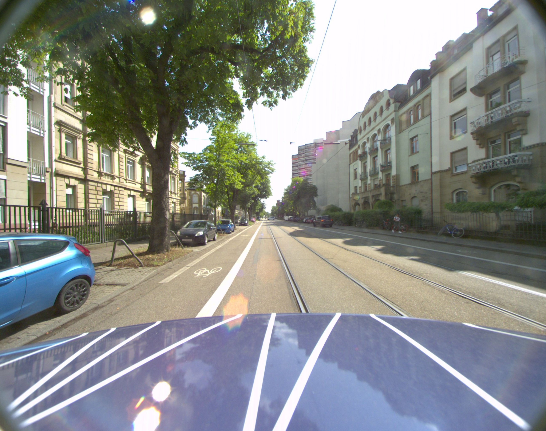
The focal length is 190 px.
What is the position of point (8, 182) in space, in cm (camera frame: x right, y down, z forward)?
(-1479, -193, 1069)

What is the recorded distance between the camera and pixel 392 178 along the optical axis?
25.9 m

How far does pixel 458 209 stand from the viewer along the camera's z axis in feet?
42.3

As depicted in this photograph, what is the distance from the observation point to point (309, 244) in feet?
37.1

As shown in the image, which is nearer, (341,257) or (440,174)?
(341,257)

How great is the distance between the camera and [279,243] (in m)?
11.7

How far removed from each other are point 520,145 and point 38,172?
104 ft

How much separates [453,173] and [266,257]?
20952 mm

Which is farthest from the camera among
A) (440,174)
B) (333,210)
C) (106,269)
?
(333,210)

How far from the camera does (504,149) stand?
13.9m

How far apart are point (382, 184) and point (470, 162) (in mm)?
11656

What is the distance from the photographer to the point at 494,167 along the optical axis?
536 inches

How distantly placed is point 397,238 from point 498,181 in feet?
29.3

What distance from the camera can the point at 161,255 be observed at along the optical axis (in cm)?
738

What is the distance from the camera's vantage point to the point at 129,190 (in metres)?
20.2

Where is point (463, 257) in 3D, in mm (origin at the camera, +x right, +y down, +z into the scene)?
(7373, 1545, 7472)

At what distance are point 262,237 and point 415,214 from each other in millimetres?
16198

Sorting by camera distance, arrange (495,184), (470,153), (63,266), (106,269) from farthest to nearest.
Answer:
(470,153) → (495,184) → (106,269) → (63,266)

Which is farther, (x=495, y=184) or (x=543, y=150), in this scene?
(x=495, y=184)

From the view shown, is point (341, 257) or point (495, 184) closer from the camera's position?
point (341, 257)

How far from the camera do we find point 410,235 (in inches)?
556

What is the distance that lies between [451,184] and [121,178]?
32.0 meters

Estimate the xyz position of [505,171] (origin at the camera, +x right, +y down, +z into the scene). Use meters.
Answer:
(15.77, -3.15, 13.07)
